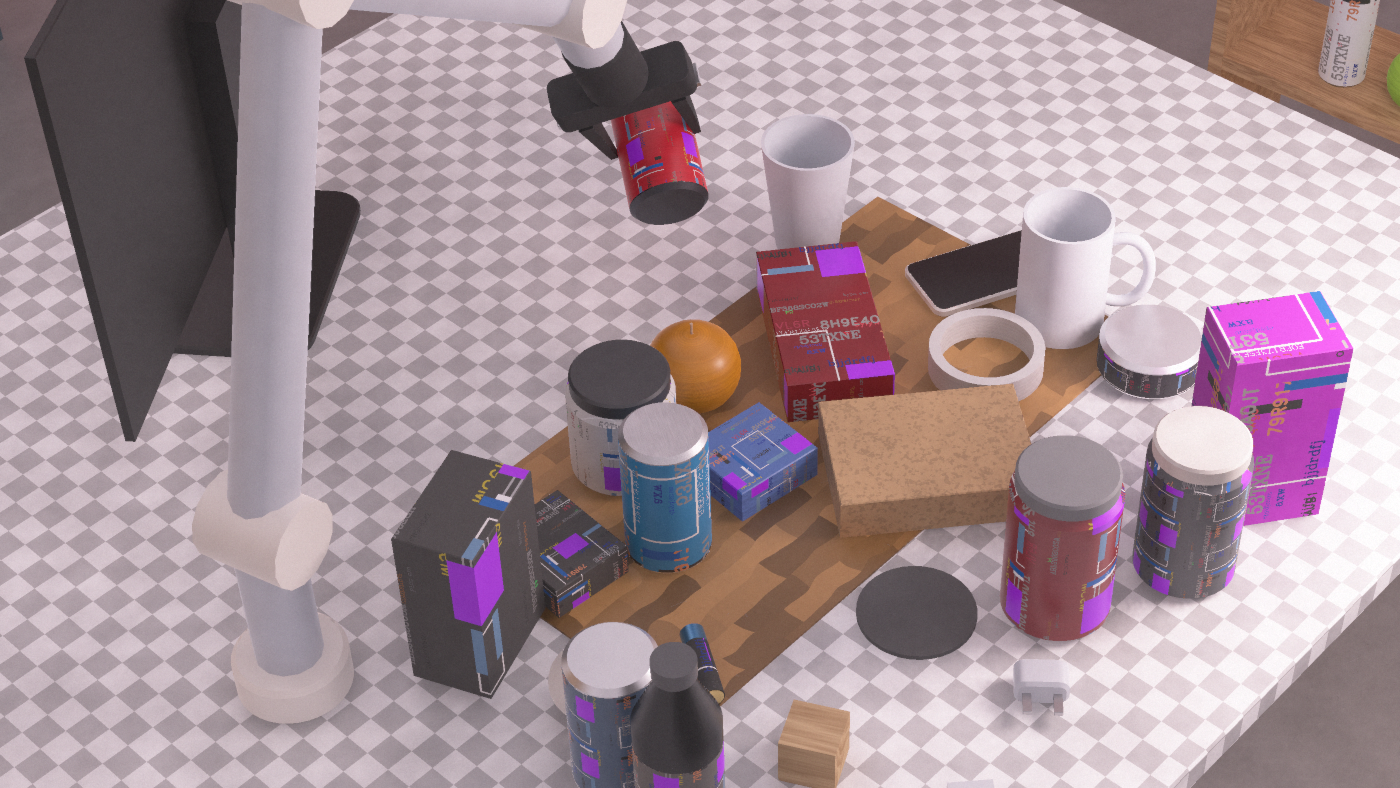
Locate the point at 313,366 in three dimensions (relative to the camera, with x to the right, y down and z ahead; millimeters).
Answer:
(-321, -23, 1992)

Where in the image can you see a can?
(665, 487)

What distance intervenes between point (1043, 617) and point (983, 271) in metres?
0.411

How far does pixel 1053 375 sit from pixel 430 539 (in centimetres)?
58.1

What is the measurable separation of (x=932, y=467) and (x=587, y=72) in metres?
0.399

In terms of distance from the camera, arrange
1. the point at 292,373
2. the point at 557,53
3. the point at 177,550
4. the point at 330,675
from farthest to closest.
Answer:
the point at 557,53 > the point at 177,550 > the point at 330,675 > the point at 292,373

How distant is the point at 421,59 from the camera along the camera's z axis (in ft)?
7.590

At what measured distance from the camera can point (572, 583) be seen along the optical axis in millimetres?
1764

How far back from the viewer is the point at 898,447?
1847 mm

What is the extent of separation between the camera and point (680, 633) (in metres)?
1.746

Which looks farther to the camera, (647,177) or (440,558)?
(647,177)

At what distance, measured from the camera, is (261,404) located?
5.116ft

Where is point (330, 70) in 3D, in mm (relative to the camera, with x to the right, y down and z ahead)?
(-355, -311, 2304)

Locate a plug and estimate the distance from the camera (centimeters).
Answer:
(1041,683), 169.2 centimeters

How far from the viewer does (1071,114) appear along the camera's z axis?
222.0cm

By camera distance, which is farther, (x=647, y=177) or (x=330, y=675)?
(x=647, y=177)

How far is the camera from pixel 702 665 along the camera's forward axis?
5.626ft

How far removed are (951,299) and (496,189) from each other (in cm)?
43.3

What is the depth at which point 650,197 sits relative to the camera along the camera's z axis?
1.940 m
